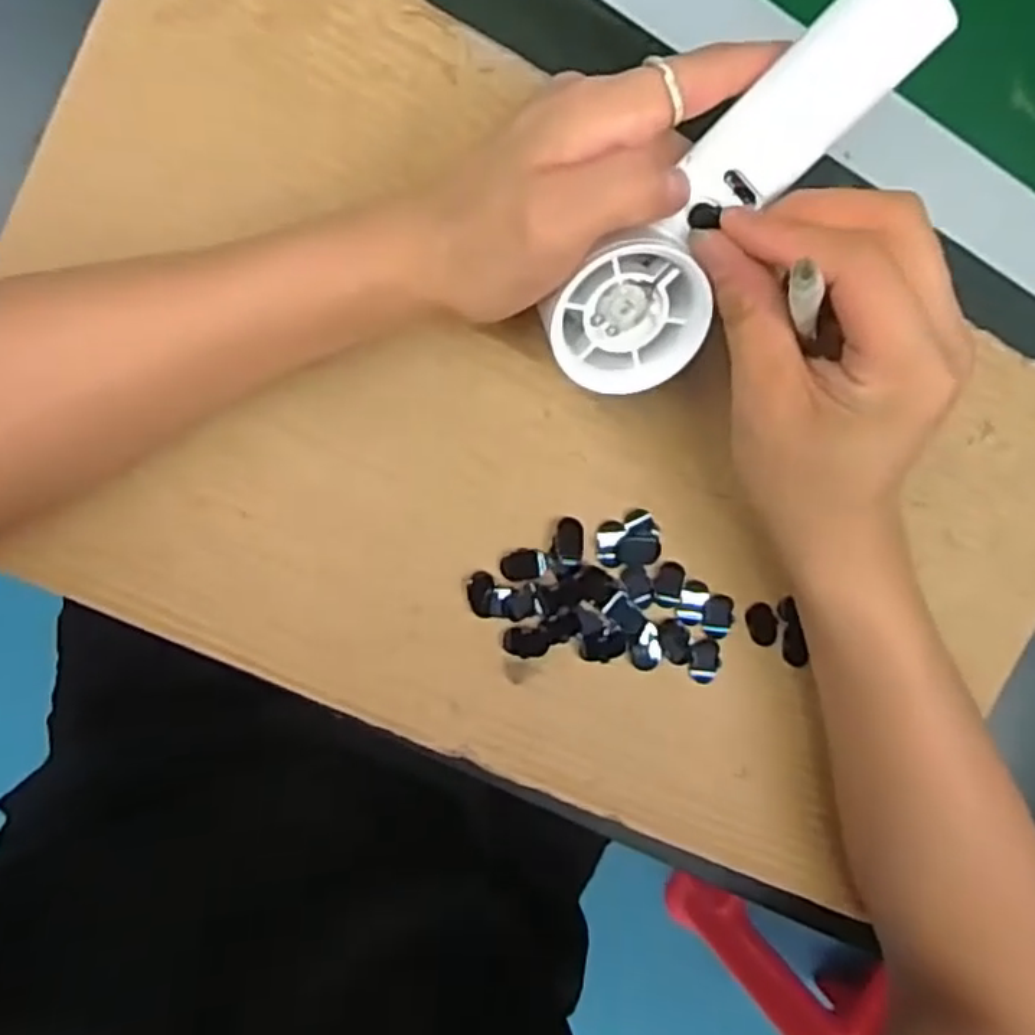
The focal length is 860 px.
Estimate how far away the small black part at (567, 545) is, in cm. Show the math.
Endpoints: (572, 517), (565, 566)
Physical size ~ 2.1 cm
Size in pixels = sqrt((572 - 565)**2 + (566 - 517)**2) = 49 px
Distance from the camera = focal length * physical size / size in pixels = 860 * 2.1 / 49 = 36.9 cm
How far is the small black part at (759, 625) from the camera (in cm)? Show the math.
Endpoints: (761, 602), (761, 646)
Physical size ~ 2.0 cm
Size in pixels = 646 - 602 = 44 px
Distance from the camera = focal length * physical size / size in pixels = 860 * 2.0 / 44 = 39.1 cm
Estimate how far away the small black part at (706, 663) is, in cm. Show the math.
Endpoints: (705, 637), (705, 684)
Physical size ~ 2.1 cm
Size in pixels = 684 - 637 = 47 px
Distance from the camera = focal length * physical size / size in pixels = 860 * 2.1 / 47 = 38.4 cm
